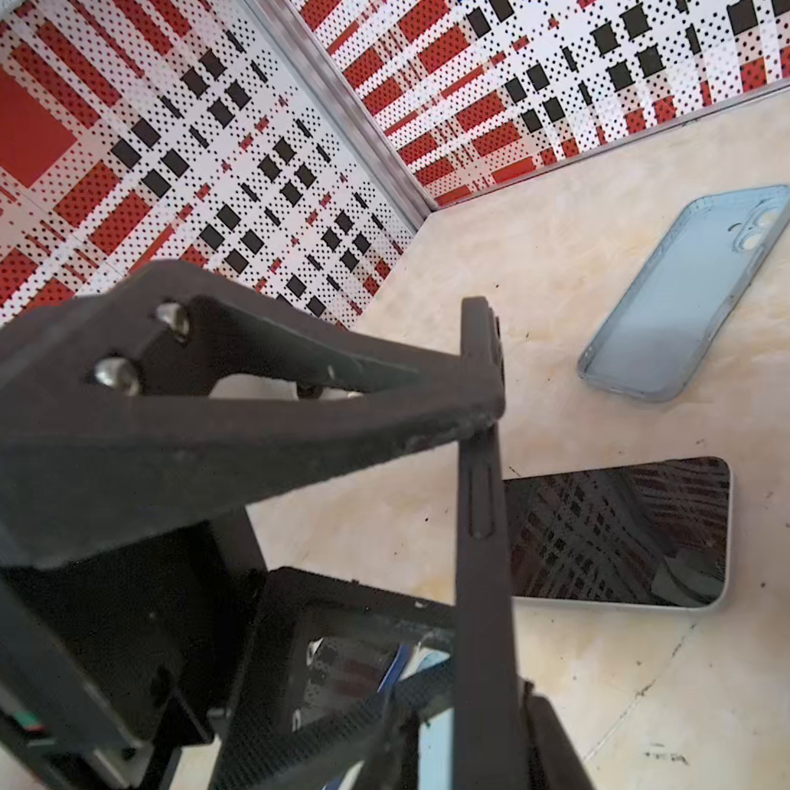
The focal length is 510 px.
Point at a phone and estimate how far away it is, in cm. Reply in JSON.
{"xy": [618, 533], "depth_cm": 24.6}
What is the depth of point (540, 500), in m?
0.29
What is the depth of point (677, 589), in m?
0.21
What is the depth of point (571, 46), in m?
0.49
